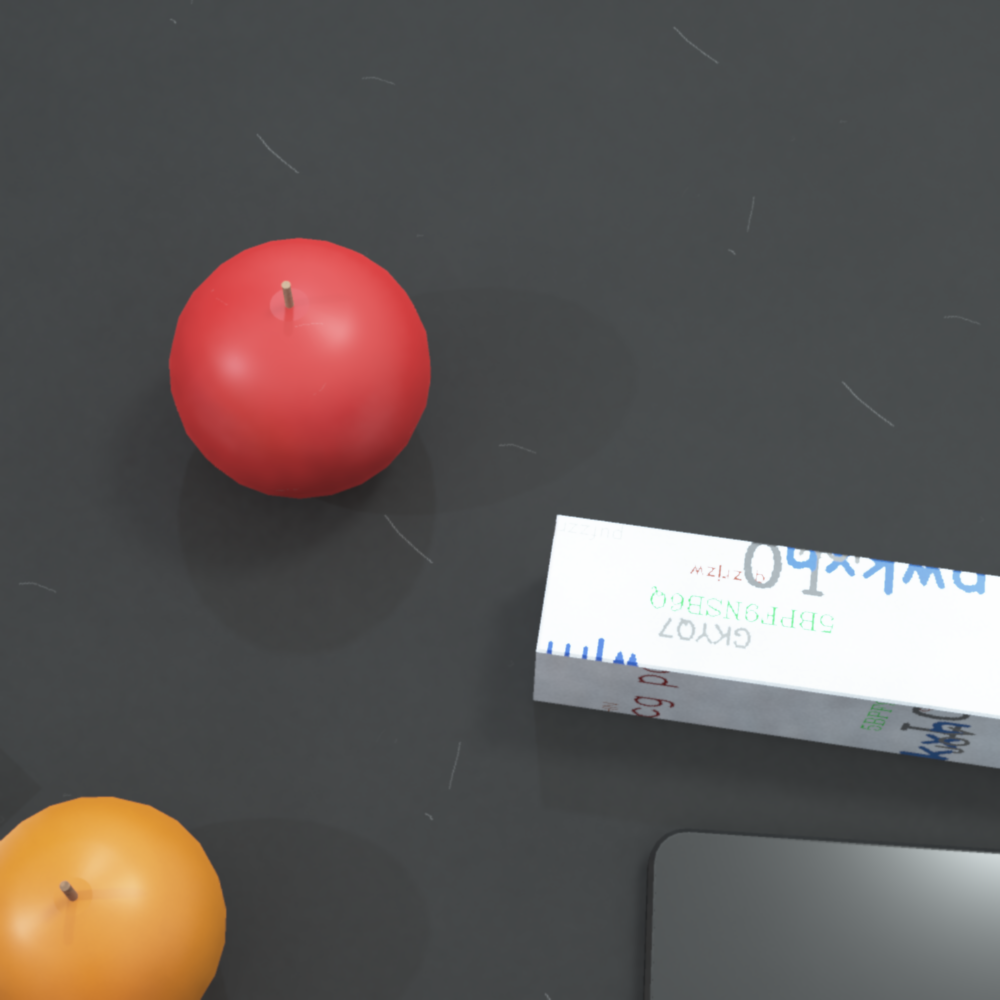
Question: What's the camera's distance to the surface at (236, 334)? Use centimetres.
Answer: 51.4 centimeters.

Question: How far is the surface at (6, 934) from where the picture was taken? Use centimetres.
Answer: 45.1 centimeters.

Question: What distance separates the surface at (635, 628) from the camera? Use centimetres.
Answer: 50.7 centimeters.

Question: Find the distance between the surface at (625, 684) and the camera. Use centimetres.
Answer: 51.6 centimeters.

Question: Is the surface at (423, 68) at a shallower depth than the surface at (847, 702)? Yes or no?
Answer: No.

